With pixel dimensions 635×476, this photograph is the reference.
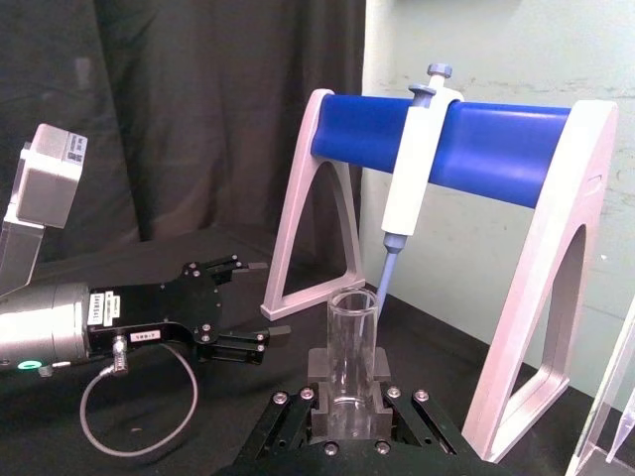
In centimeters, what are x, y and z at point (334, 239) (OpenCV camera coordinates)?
(4.4, 0.2, 95.2)

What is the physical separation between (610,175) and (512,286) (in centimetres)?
44.1

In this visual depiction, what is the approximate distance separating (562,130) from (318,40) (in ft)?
1.974

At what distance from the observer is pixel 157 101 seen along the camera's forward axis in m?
0.654

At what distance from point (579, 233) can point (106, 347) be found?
0.359 m

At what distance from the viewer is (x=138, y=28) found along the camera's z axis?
1.971ft

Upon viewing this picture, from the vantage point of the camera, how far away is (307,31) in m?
0.732

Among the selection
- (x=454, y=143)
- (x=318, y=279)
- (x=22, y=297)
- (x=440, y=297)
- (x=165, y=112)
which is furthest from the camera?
(x=440, y=297)

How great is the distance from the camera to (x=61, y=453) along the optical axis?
1.043 feet

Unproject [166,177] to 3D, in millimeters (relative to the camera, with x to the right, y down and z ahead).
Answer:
(-275, -113, 712)

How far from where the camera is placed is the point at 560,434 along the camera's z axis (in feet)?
1.143

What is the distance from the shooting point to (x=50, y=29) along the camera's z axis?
52.7cm

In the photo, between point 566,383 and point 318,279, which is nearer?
point 566,383

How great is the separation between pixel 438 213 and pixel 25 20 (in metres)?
0.748

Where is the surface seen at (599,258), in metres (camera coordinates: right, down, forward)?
(0.449, 0.031, 0.614)

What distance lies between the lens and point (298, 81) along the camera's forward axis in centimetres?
76.4

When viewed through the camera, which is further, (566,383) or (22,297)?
(566,383)

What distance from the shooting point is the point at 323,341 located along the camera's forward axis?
0.472 meters

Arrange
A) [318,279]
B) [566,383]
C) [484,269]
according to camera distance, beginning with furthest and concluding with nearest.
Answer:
[484,269]
[318,279]
[566,383]

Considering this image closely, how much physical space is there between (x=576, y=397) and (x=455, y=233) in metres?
0.448

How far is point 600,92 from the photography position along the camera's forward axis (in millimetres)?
553

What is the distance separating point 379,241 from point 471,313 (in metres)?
0.274
